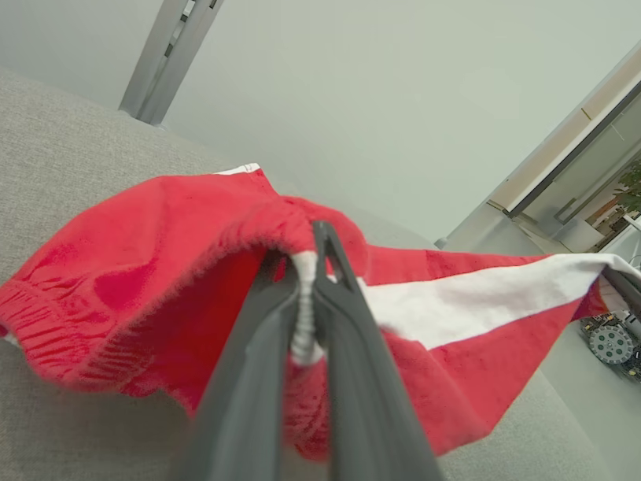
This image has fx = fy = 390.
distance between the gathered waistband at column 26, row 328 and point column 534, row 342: 9.7 in
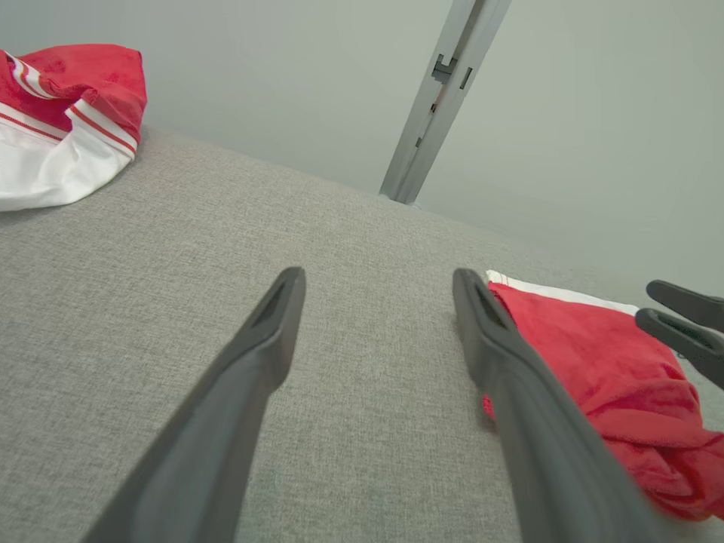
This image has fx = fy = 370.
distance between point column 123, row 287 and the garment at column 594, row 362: 11.1 in
